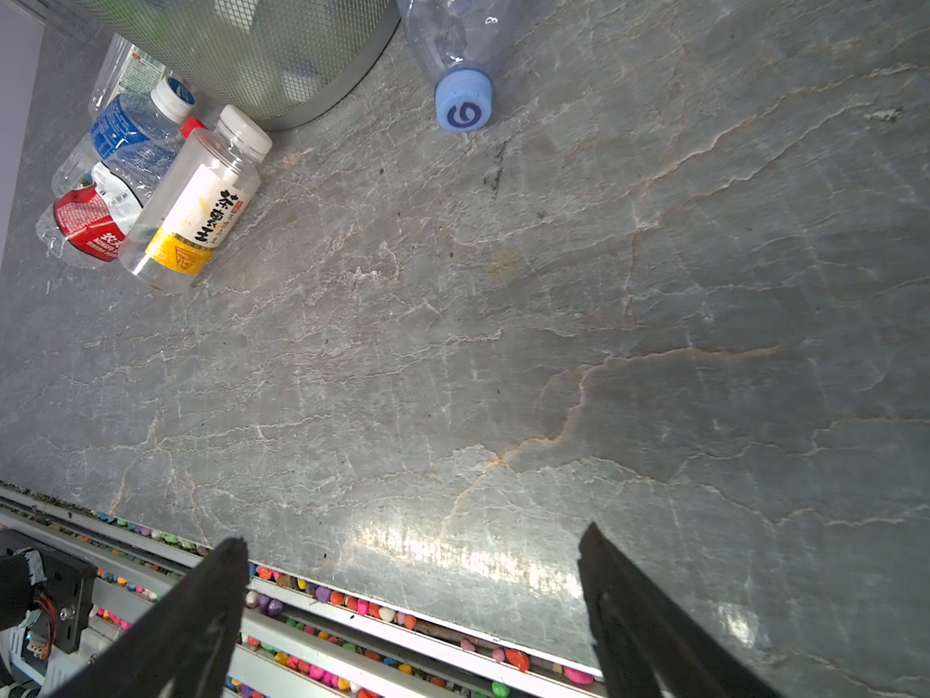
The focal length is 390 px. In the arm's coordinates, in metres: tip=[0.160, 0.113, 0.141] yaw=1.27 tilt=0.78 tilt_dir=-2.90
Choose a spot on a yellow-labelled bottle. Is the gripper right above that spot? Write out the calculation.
Yellow-labelled bottle: pixel (207, 187)
Going straight down, the gripper lands at: (523, 477)
Gap right in the picture: about -0.219 m
Gap up in the picture: about 0.193 m
Picture right, in the arm's axes = (cos(yaw), sin(yaw)) = (cos(1.27), sin(1.27)) = (0.296, 0.955)
Picture up, in the arm's axes = (-sin(yaw), cos(yaw)) = (-0.955, 0.296)
Move = gap right * picture right + gap up * picture up = -0.219 * (0.296, 0.955) + 0.193 * (-0.955, 0.296) = (-0.249, -0.152) m
Goal = tip + move = (0.160, 0.113) + (-0.249, -0.152) = (-0.089, -0.039) m
Distance to move = sqrt((-0.249)^2 + (-0.152)^2) = 0.292 m
Lined up (within 0.02 m)? 0.292 >= 0.02, so no
